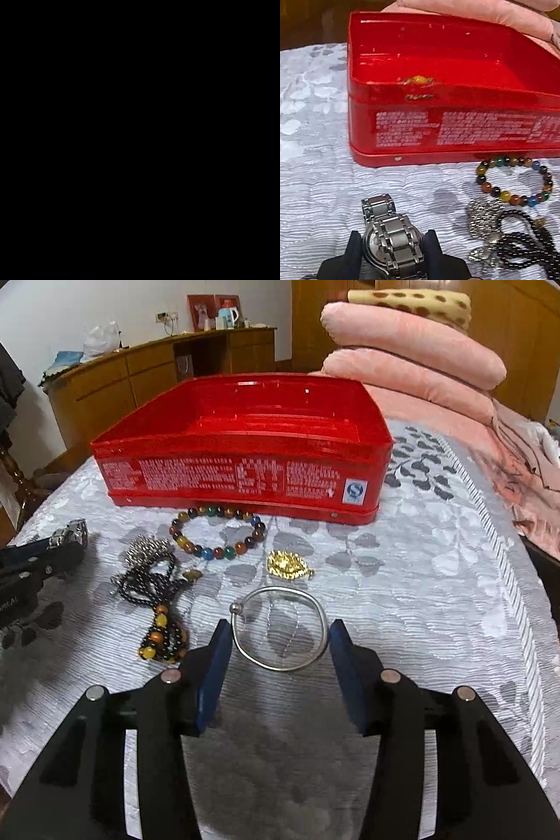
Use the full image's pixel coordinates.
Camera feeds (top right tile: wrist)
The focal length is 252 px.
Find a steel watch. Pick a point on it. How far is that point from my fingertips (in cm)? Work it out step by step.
Where the fingertips would meet: pixel (392, 238), depth ≈ 13.1 cm
Steel watch: pixel (392, 245), depth ≈ 10.6 cm
Forward = object depth - fingertip depth = 10.6 - 13.1 = -2.5 cm
Right of the fingertips ≈ 0.0 cm
Down from the fingertips ≈ -0.3 cm
Distance = √(forward² + right² + down²) = √((-2.5)² + 0.0² + (-0.3)²) = 2.5 cm
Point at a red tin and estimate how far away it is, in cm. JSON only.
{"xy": [474, 123], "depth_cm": 16.7}
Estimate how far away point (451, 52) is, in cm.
34.5
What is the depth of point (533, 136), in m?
0.18
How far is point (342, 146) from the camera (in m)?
0.20
